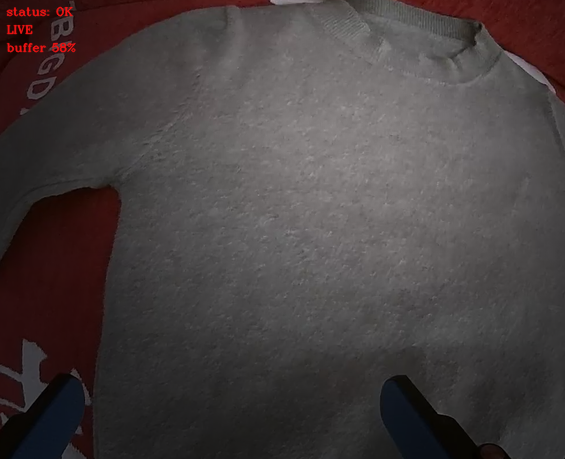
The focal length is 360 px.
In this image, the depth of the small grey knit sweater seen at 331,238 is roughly 20.6 cm.
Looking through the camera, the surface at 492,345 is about 19.0 cm away.
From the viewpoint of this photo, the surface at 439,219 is 21.6 cm away.
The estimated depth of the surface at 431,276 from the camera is 20.2 cm.
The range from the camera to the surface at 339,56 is 25.0 cm.
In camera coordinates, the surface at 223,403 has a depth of 17.5 cm.
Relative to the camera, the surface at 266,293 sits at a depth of 19.5 cm.
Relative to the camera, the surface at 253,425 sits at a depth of 17.2 cm.
